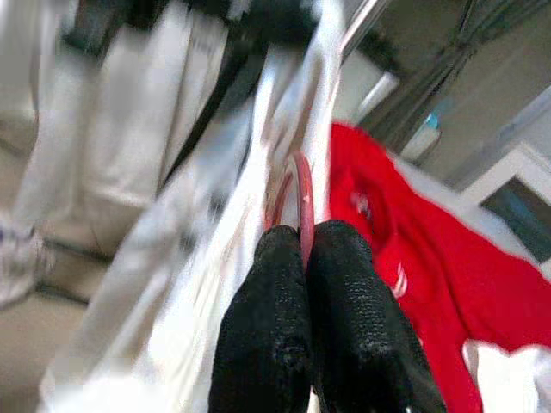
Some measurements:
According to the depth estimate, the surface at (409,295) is 359 mm from the camera.
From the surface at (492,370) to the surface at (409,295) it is 97 mm.
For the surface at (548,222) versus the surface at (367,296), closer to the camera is the surface at (367,296).
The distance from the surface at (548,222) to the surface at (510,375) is 924 mm.
